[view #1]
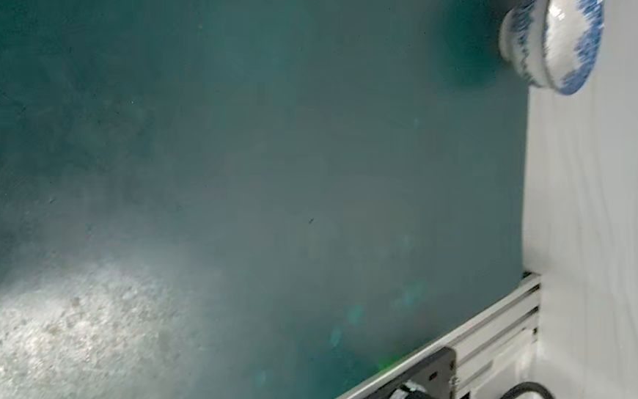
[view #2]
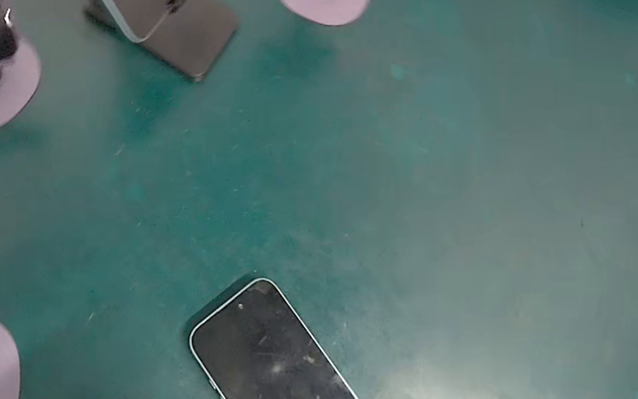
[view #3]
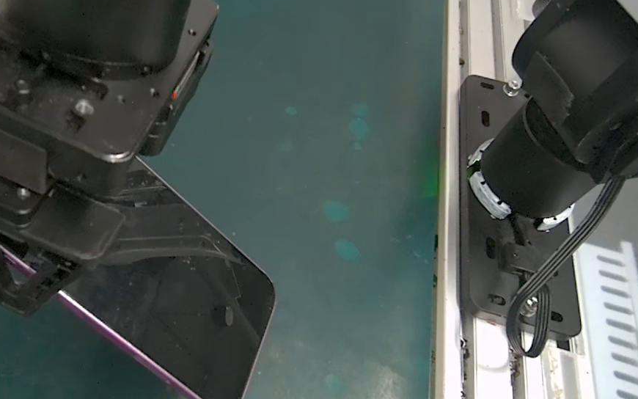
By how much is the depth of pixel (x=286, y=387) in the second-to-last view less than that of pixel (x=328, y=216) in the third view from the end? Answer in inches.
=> 3.8
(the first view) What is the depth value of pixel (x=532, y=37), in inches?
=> 20.5
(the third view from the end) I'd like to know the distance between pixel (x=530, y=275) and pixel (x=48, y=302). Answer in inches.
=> 24.9
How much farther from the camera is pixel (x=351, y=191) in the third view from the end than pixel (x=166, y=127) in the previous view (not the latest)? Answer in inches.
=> 2.9
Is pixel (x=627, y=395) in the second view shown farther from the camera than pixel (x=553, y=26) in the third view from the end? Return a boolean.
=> false
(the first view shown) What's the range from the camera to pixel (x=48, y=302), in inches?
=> 9.9
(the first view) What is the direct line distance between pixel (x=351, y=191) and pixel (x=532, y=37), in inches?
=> 8.8
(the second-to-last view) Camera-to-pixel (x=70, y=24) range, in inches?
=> 14.4
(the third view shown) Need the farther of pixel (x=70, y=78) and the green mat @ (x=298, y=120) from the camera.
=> green mat @ (x=298, y=120)
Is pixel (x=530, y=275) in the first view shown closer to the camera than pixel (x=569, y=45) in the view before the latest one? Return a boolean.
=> false
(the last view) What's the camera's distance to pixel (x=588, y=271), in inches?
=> 15.0
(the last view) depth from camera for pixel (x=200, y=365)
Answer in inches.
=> 8.0
